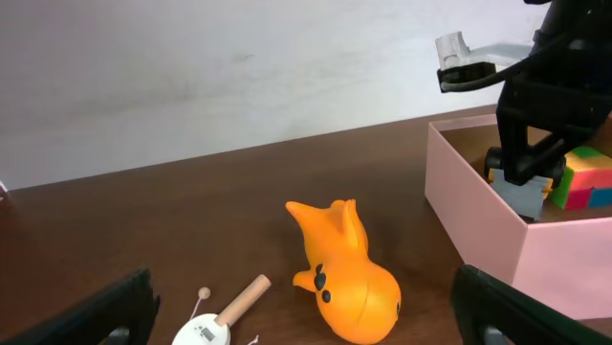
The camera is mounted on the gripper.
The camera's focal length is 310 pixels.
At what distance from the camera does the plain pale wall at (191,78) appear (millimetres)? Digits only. 559
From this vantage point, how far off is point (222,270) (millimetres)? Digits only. 342
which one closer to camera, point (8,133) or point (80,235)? point (80,235)
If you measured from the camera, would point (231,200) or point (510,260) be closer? point (510,260)
